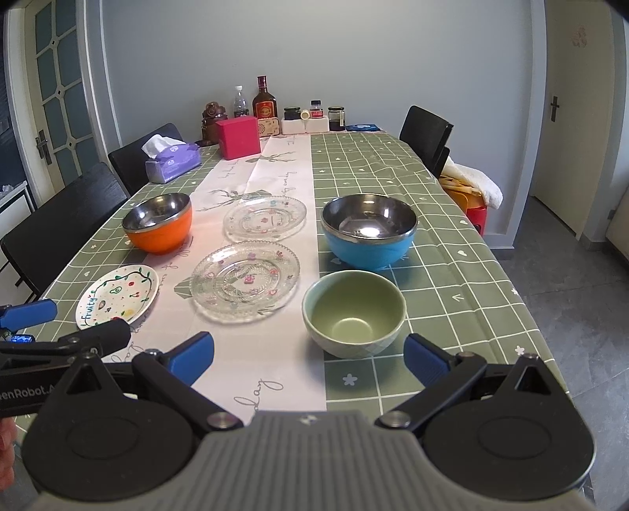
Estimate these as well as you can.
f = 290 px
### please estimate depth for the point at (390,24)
876 millimeters

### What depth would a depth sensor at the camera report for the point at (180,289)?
387 millimeters

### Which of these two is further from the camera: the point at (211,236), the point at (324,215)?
the point at (211,236)

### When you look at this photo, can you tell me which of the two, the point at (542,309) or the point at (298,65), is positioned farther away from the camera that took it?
the point at (542,309)

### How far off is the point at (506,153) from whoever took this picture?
1180 millimeters

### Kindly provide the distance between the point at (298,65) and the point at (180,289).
1058 millimeters

